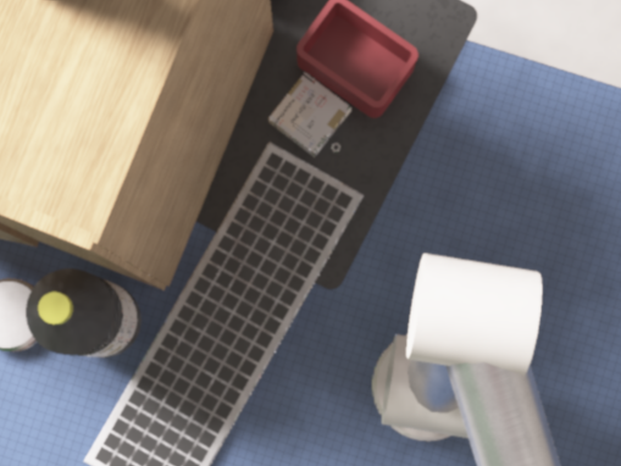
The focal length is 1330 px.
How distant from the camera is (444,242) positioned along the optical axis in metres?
1.591

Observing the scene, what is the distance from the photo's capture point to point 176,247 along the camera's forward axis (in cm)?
151.2

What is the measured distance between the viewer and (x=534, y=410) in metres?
1.196

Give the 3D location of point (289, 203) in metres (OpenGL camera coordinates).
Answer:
(-0.025, 0.035, -1.577)

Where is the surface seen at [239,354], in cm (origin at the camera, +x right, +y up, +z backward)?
(-8.3, -14.3, -156.1)

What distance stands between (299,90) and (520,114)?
27.0 cm

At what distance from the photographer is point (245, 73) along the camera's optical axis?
4.994 feet

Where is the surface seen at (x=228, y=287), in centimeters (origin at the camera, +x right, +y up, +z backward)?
(-9.7, -6.4, -156.9)

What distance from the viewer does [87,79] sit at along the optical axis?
1.065 m

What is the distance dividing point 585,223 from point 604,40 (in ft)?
3.488

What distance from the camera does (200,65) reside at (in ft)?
3.942

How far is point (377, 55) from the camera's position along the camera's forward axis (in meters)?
1.609

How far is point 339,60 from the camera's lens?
5.278 ft

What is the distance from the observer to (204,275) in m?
1.568

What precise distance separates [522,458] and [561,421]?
390 millimetres

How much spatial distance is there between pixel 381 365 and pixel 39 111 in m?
0.617
